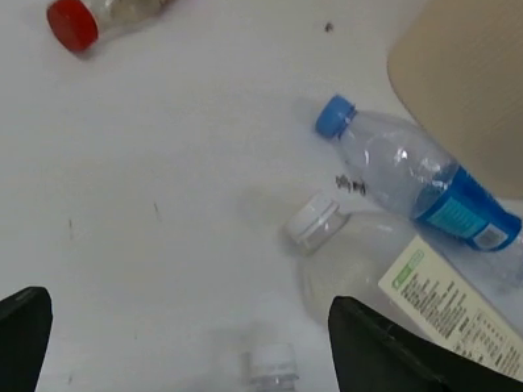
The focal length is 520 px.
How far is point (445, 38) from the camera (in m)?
0.434
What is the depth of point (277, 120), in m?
0.444
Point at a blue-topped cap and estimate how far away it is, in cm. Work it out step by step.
Pixel: (335, 116)
Endpoints: (323, 137), (346, 100)
Span in pixels = √((346 - 323)² + (137 - 100)²) = 44 px
True span ≈ 3.5 cm
Depth = focal length · true span / span in pixels = 520 · 3.5 / 44 = 41.4 cm
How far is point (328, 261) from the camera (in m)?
0.389
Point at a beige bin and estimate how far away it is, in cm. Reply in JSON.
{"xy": [511, 66], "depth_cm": 40.0}
